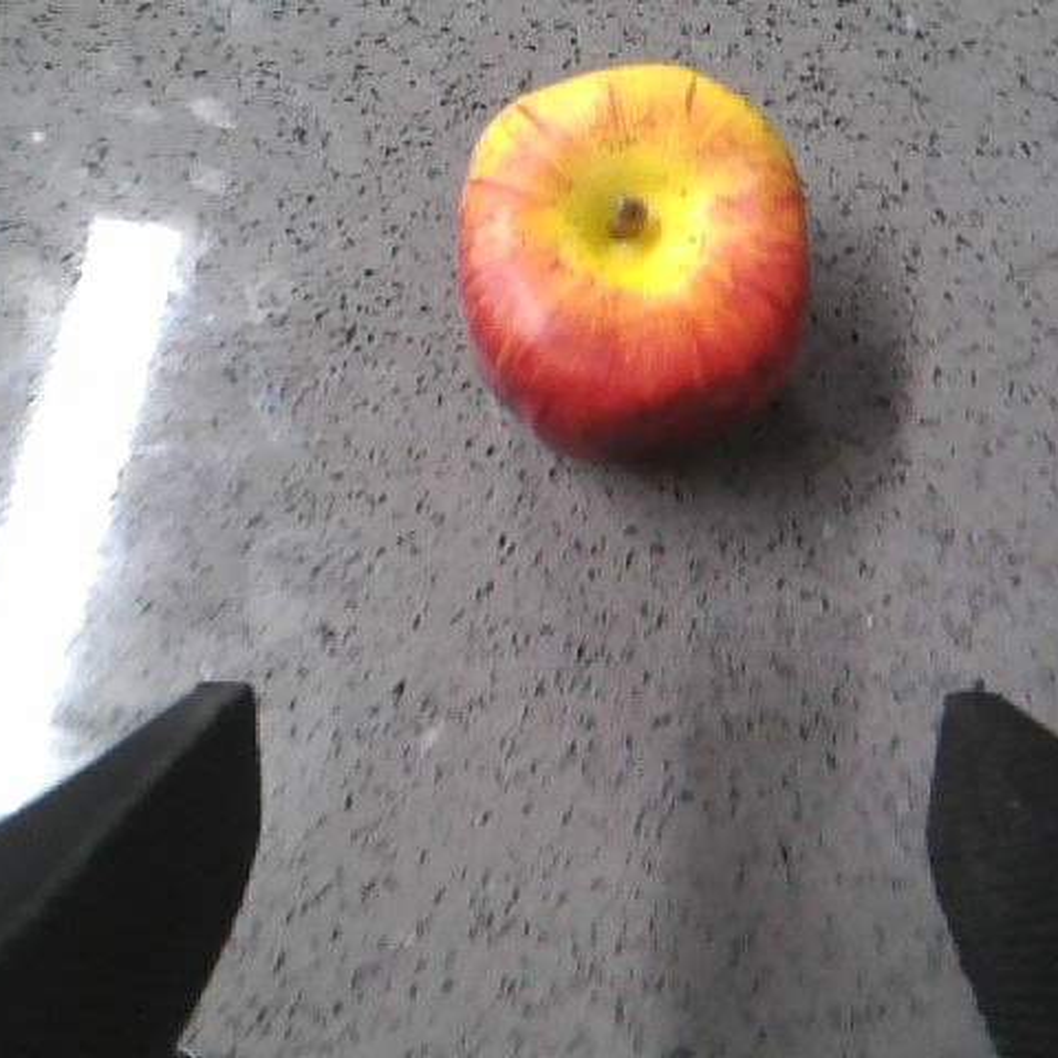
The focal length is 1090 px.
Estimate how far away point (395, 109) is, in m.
0.261
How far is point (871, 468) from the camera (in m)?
0.247
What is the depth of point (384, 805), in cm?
23.1
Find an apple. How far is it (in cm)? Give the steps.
Pixel: (635, 230)
Endpoints: (597, 70), (672, 444)
Size in pixels = √((672 - 597)² + (444 - 70)²) = 381 px
Real size ≈ 6.8 cm
Depth = focal length · real size / size in pixels = 1090 · 6.8 / 381 = 19.5 cm
